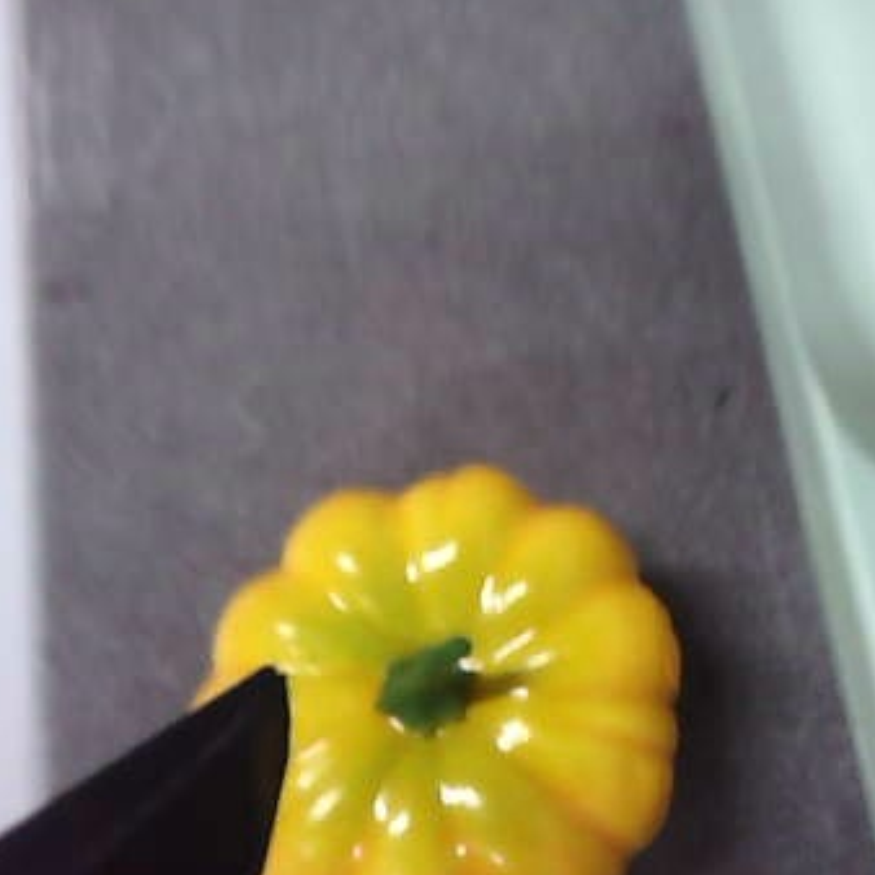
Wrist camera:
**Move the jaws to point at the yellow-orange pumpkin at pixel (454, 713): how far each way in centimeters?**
left 2.2 and down 3.4

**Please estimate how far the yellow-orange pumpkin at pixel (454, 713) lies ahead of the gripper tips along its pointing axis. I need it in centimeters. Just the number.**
4.7

